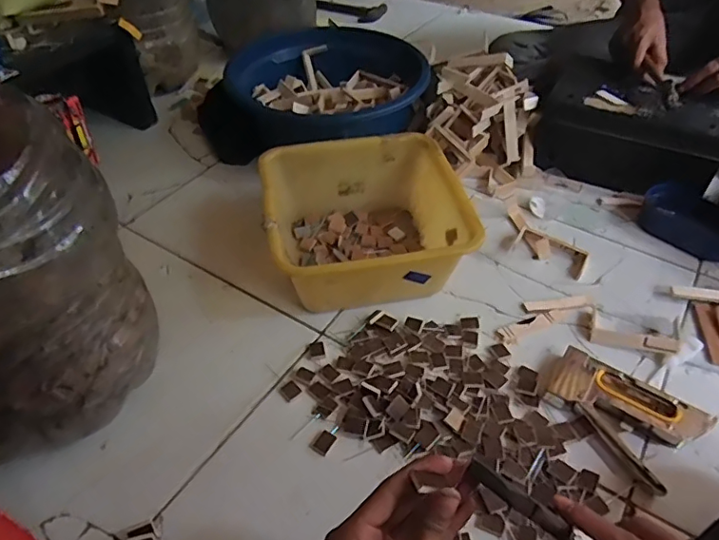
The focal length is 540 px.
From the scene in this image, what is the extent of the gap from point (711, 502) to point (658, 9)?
2.516 ft

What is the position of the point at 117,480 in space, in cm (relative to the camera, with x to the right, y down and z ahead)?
(-25.5, 22.2, 56.4)

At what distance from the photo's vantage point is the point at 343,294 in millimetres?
690

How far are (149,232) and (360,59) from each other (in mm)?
515

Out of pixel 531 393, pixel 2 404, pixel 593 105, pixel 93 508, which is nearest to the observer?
pixel 2 404

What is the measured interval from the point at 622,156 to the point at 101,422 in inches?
32.93

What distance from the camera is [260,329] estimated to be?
2.325 ft

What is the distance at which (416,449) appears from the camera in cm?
59.1

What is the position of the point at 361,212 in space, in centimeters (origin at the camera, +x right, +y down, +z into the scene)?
(0.4, -9.3, 86.8)

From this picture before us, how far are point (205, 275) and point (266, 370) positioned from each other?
0.643 ft

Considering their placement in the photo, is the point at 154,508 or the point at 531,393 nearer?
the point at 154,508

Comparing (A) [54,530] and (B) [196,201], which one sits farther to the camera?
(B) [196,201]

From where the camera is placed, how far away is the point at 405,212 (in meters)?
0.870

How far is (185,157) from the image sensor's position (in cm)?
98.6

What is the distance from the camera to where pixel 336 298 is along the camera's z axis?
69.9 cm

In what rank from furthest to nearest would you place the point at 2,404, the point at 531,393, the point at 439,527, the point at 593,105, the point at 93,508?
the point at 593,105
the point at 531,393
the point at 93,508
the point at 2,404
the point at 439,527

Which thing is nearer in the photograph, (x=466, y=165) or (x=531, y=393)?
(x=531, y=393)

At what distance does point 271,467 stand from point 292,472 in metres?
0.023

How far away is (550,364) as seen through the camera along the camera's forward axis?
0.673 metres

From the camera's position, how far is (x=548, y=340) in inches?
27.38

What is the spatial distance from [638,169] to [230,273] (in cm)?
67.1

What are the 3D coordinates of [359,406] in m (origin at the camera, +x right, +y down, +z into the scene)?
(0.001, 0.155, 0.608)

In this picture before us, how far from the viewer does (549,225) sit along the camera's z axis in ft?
2.815
